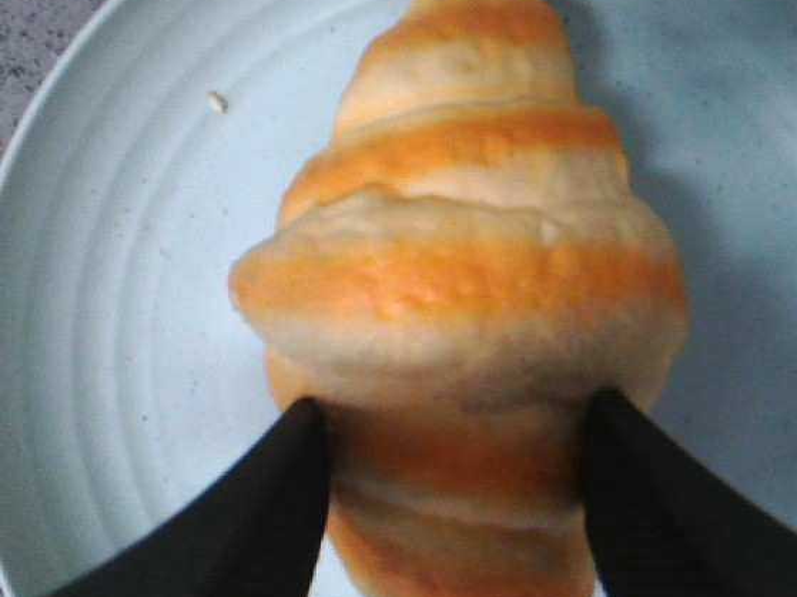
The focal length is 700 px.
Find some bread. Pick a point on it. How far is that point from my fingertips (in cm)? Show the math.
Where the fingertips would meet: pixel (465, 449), depth ≈ 11.7 cm
Bread: pixel (462, 289), depth ≈ 10.4 cm
Forward = object depth − fingertip depth = 10.4 − 11.7 = -1.3 cm
Right of the fingertips ≈ -0.1 cm
Down from the fingertips ≈ -2.7 cm
Total distance = √(forward² + right² + down²) = √((-1.3)² + (-0.1)² + (-2.7)²) = 3.0 cm
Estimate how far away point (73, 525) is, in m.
0.15
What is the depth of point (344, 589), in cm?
15.8
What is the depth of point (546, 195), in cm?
11.3
